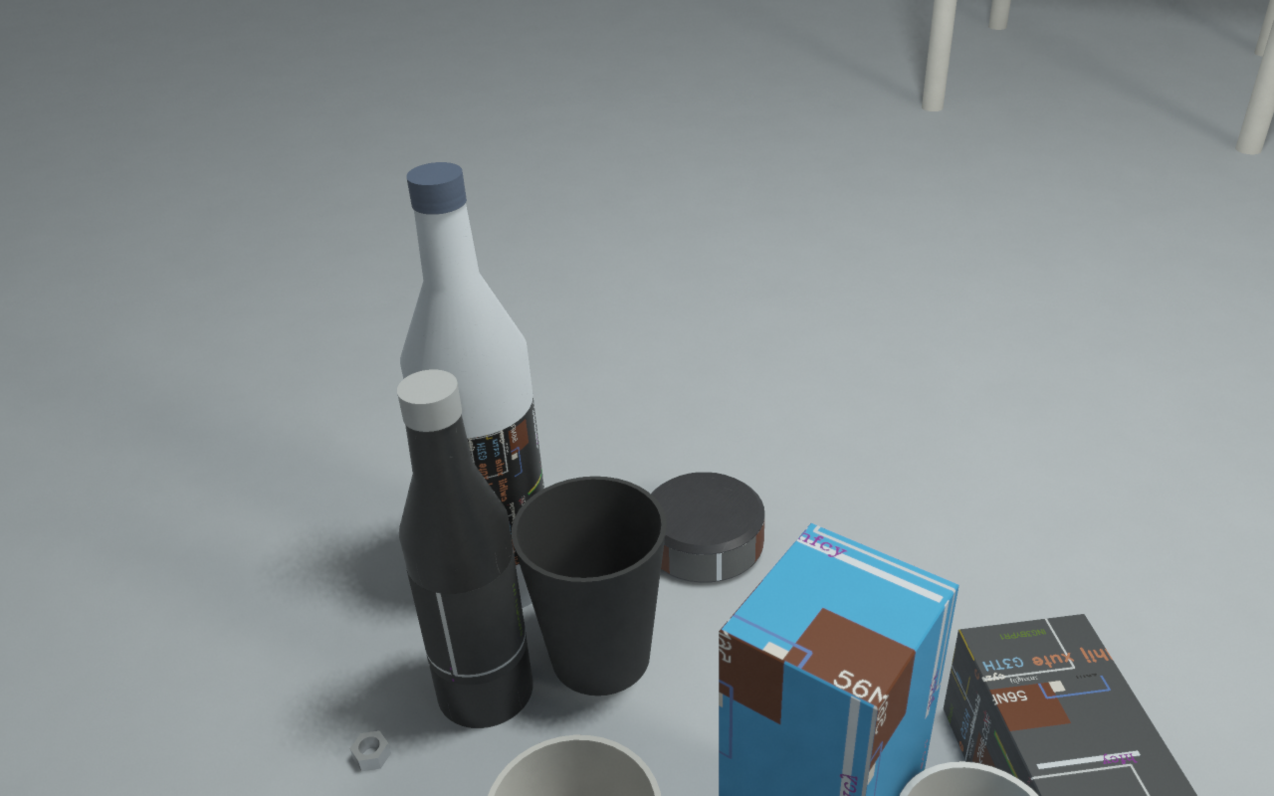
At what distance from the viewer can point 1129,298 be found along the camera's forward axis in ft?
3.318

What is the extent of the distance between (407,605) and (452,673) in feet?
0.407

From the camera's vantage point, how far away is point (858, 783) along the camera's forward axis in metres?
0.434

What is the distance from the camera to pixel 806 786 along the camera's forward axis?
1.501 ft

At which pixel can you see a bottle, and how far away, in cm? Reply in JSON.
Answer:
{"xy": [460, 563], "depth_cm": 56.4}

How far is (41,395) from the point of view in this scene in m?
0.957

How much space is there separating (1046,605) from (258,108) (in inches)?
50.82

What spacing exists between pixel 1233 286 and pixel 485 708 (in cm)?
82.2

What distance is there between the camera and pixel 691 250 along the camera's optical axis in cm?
112.9

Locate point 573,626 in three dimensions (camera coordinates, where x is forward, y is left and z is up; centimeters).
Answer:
(61.2, 3.6, -13.1)

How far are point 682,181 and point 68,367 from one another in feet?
2.251

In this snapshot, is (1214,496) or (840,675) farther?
(1214,496)

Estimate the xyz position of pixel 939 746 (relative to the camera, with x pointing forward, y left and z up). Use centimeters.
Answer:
(61.9, -17.5, -20.2)

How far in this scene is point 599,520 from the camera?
668 millimetres

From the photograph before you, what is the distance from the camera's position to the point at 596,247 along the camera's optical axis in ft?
3.752

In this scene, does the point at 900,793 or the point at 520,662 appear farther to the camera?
the point at 520,662

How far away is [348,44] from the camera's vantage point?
1770 mm

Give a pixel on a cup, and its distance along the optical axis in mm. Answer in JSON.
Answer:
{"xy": [600, 610], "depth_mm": 601}

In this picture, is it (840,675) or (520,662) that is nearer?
(840,675)
